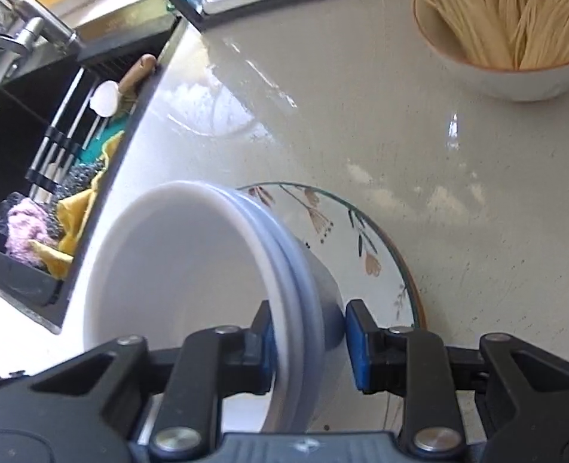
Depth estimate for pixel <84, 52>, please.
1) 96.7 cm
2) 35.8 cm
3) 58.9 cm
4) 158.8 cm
3
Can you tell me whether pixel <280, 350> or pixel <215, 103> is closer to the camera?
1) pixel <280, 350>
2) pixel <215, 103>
1
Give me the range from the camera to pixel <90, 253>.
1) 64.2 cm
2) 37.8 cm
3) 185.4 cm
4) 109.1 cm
2
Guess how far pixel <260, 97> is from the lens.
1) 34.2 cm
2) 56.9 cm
1
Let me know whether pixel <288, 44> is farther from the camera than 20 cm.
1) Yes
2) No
1
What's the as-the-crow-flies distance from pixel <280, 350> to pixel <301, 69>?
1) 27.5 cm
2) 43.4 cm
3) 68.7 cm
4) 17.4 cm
1
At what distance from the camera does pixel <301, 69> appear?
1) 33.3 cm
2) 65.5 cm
1
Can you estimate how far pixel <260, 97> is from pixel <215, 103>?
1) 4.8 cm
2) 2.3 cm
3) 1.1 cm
1
